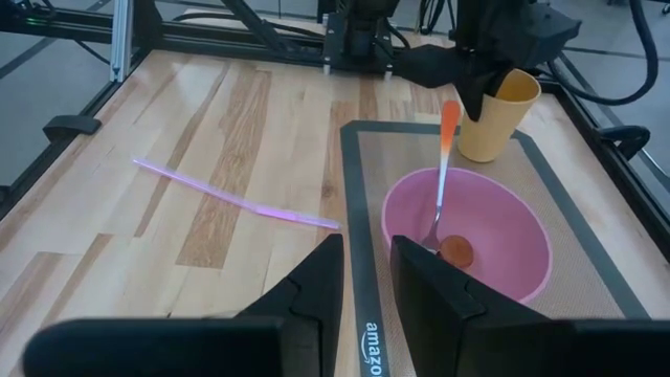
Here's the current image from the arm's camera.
Input: depth of the mat near (360,261)
(Unit: mm) No need to be exact. Say it as you would aloud.
Output: three hundred forty-nine millimetres
Input: Work out how far the point at (366,107) is from the camera's viewpoint. (Unit: mm) No need to be exact. Say it as you would aloud.
Output: five hundred thirty-two millimetres
Input: I'd like the distance from the camera to the point at (300,225). (Unit: mm) No need to be exact. Say it as you would aloud.
Output: three hundred seventy-two millimetres
Input: I'm wondering how far the point at (35,259) is from the mat near (360,261). (Unit: mm) No need to be exact. Say it as you would aloud.
Output: three hundred twelve millimetres
Input: Which is more close to camera, the point at (634,288) or the point at (61,118)?
Output: the point at (634,288)
Input: between the point at (35,259) and the point at (61,133) which is further from camera
Output: the point at (61,133)
